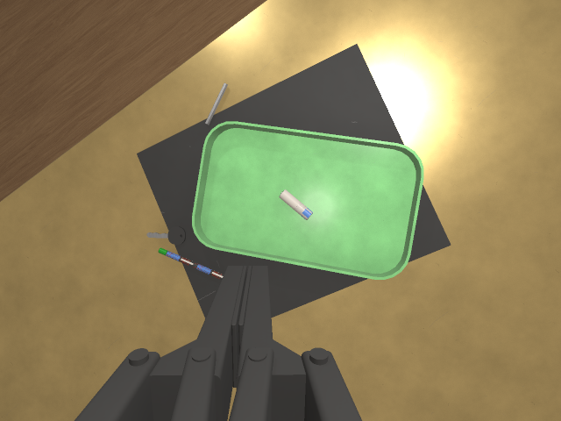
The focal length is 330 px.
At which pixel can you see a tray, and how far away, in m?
(325, 179), 0.459 m

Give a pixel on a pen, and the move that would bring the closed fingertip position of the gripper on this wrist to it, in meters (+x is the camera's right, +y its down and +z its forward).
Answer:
(190, 263), offset (-0.116, 0.042, 0.337)

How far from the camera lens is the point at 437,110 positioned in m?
0.45

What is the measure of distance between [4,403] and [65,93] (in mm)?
1314

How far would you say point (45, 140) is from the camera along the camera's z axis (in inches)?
57.15

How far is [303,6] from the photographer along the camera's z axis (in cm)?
46.9

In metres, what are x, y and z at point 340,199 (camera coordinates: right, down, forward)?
(0.083, -0.015, 0.457)

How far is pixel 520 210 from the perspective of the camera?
431 mm

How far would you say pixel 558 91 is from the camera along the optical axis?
1.396 ft

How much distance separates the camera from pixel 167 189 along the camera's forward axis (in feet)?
1.62

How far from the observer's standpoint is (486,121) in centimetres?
43.7

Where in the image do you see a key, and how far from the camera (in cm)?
(171,235), 48.9 cm

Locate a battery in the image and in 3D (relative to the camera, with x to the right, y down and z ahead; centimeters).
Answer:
[295,204], at (2.1, -0.8, 45.0)

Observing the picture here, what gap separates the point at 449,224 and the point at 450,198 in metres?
0.04

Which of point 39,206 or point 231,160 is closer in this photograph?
point 231,160

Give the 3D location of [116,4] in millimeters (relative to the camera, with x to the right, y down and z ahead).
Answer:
(-697, -872, 1407)

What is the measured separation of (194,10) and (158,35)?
18.2cm

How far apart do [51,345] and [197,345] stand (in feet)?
1.89

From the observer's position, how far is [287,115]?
0.47 meters

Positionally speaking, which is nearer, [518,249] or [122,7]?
[518,249]
